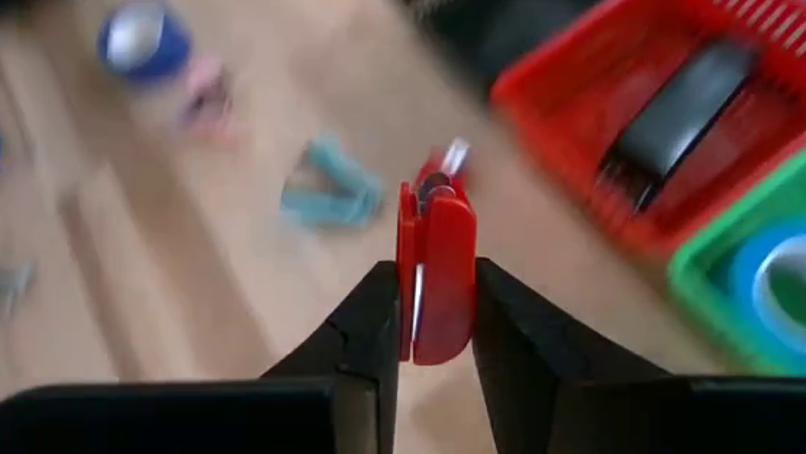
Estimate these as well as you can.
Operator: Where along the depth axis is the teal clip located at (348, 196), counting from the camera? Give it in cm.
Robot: Roughly 28.4 cm.
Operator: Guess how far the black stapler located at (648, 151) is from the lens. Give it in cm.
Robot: Depth: 20.8 cm.
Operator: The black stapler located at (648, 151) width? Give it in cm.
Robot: Approximately 2.9 cm.
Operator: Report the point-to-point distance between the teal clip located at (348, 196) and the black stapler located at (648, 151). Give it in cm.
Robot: 16.1 cm
